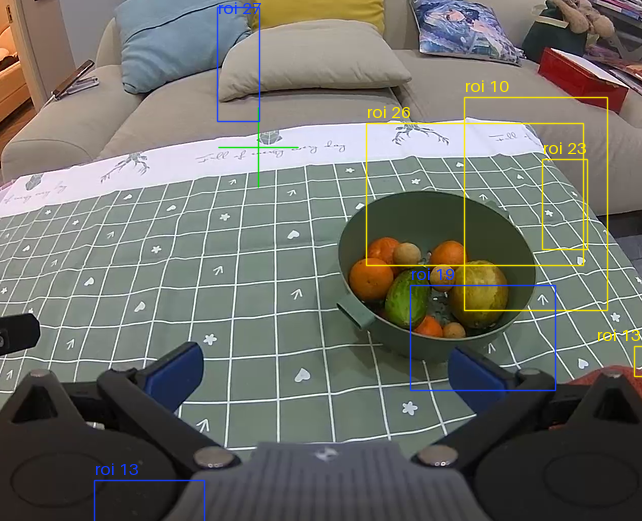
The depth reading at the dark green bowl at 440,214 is 41.8 cm.
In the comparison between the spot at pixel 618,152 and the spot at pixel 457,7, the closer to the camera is the spot at pixel 618,152.
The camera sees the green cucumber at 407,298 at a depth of 29.6 cm.
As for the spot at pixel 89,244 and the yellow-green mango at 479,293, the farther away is the spot at pixel 89,244.
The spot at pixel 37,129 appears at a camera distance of 74.1 cm.
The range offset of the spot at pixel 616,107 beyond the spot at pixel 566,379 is 52.6 cm.
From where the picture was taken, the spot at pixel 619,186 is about 82.3 cm away.
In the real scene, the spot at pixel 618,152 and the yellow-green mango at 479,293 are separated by 84.7 cm, point to point.
